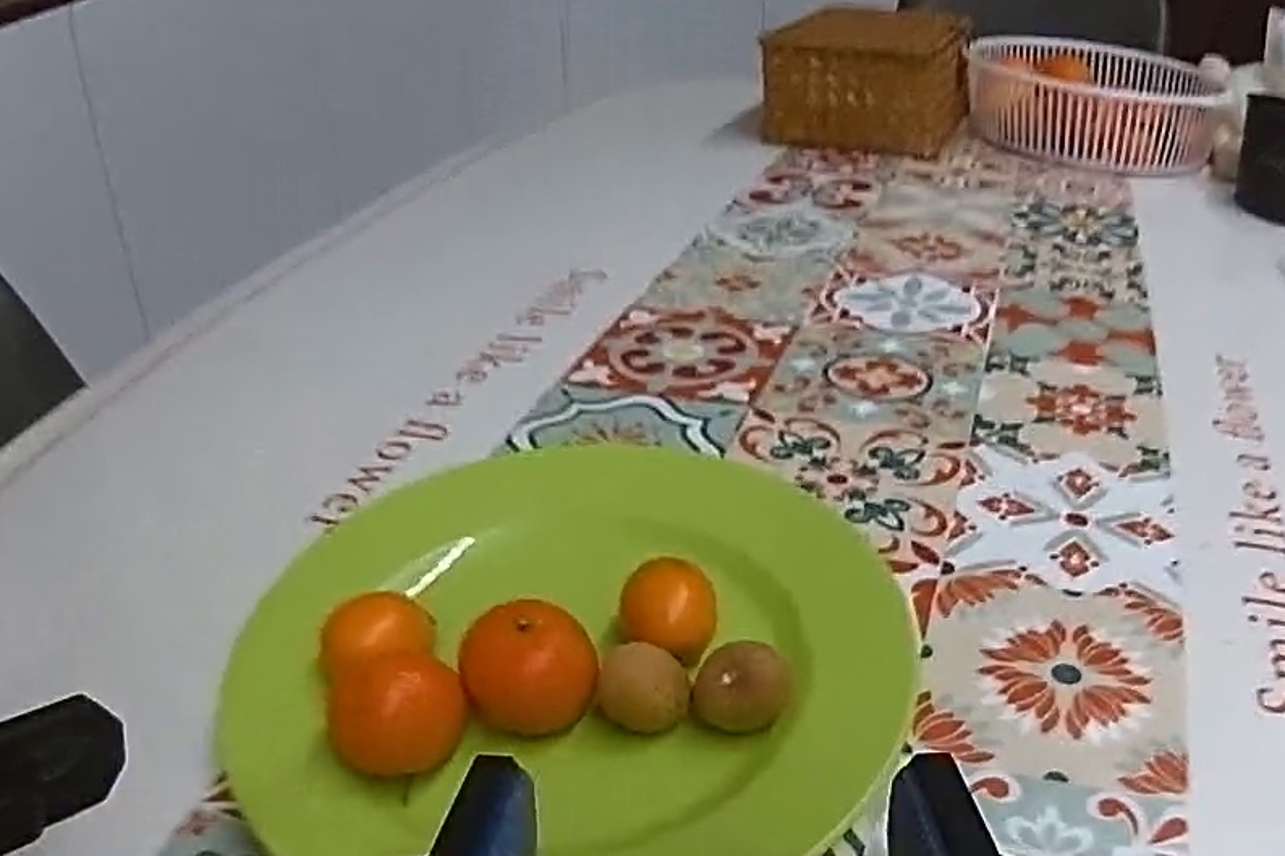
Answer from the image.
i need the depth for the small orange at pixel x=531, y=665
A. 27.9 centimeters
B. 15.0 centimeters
A
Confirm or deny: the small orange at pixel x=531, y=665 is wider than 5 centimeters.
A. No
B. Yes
A
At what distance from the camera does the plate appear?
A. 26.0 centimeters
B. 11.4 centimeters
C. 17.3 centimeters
A
